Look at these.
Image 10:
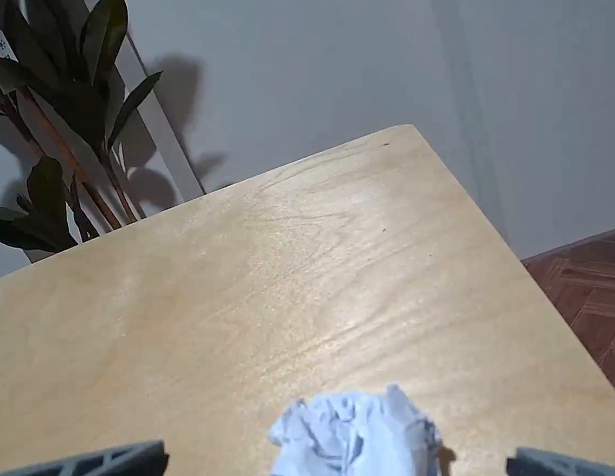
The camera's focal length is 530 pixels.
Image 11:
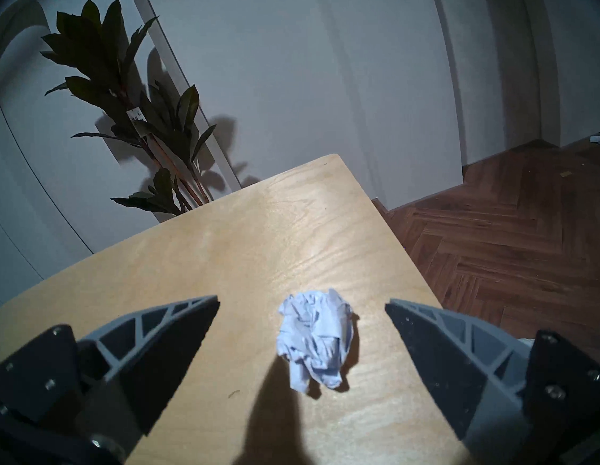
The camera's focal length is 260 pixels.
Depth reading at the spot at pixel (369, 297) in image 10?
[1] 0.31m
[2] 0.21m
2
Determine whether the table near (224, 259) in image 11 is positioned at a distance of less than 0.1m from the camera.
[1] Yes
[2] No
2
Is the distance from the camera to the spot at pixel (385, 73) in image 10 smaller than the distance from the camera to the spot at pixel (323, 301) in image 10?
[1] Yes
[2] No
2
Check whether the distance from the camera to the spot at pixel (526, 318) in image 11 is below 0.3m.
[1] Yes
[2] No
2
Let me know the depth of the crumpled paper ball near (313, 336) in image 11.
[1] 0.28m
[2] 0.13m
2
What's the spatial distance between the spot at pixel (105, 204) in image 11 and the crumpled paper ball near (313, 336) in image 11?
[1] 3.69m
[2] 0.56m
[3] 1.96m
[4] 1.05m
3
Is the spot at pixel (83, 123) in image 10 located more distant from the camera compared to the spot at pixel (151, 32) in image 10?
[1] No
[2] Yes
1
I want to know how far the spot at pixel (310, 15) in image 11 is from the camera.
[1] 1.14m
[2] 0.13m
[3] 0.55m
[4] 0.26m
1
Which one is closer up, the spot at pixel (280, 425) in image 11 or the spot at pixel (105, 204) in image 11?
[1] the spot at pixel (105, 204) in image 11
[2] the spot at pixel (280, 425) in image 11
2
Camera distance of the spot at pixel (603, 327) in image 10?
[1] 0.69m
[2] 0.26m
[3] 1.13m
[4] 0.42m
3
